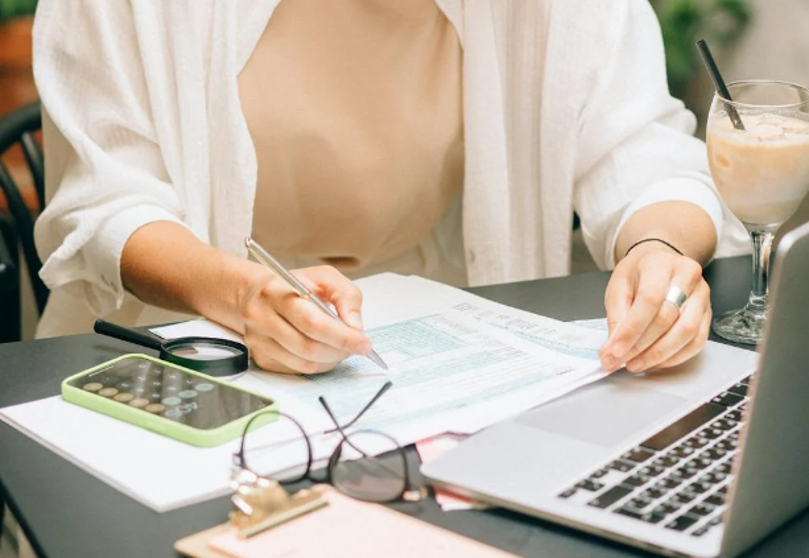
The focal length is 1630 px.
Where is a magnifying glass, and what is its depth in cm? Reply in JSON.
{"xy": [186, 350], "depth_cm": 111.4}
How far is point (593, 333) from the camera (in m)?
1.175
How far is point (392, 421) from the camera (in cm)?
100.7
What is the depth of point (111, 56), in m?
1.403
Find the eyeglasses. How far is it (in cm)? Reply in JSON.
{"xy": [343, 465], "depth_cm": 94.8}
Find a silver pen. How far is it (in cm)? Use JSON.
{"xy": [300, 288], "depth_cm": 110.5}
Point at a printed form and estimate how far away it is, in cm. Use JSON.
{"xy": [438, 360], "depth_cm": 111.3}
